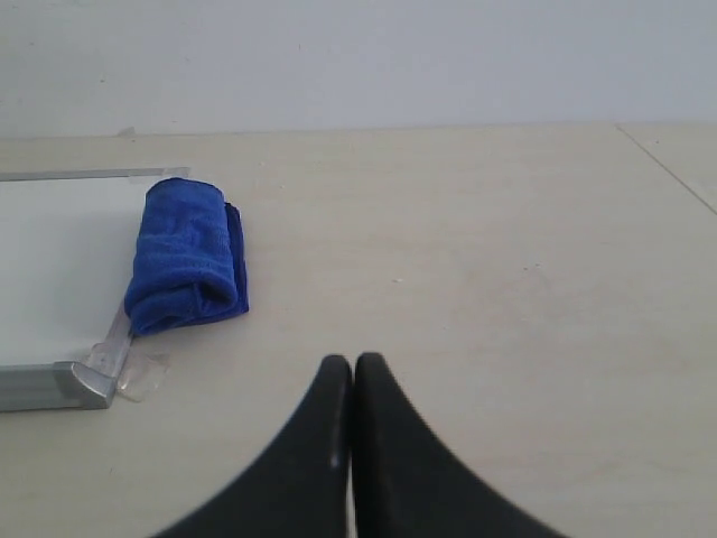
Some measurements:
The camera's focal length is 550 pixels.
The depth of the point at x=384, y=138 is 67 cm.
Looking at the point at x=447, y=415 and the point at x=100, y=108, the one further back is the point at x=100, y=108.
The distance from the camera to the point at x=173, y=513 is 29 cm.
The camera sees the point at x=93, y=392 at a depth of 33 cm.
Relative to the camera, the point at x=308, y=186 sits at a depth of 57 cm.
